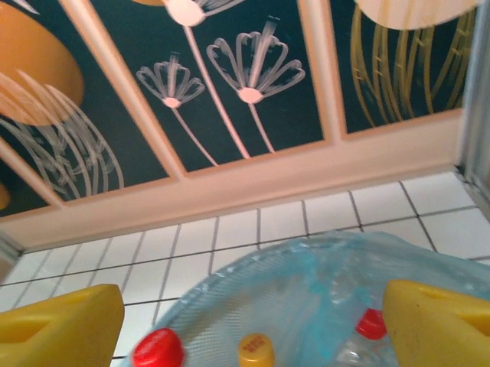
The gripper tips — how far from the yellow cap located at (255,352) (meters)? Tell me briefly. I estimate 0.182 m.
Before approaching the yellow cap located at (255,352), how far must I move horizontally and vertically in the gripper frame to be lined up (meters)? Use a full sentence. It's 0.006 m to the right and 0.157 m down in the gripper's frame.
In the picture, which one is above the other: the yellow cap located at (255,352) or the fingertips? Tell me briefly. In the picture, the fingertips are above the yellow cap located at (255,352).
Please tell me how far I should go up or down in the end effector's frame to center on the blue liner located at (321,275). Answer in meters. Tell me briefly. It's 0.087 m down.
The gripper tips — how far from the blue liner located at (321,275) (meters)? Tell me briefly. I estimate 0.146 m.
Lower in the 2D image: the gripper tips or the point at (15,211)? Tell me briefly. The gripper tips are lower in the 2D image.
